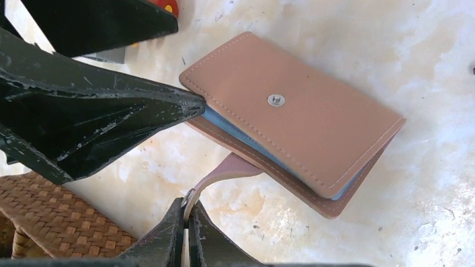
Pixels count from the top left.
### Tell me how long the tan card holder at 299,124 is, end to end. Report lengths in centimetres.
About 10.7 centimetres

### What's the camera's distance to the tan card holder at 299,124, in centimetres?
About 14.3 centimetres

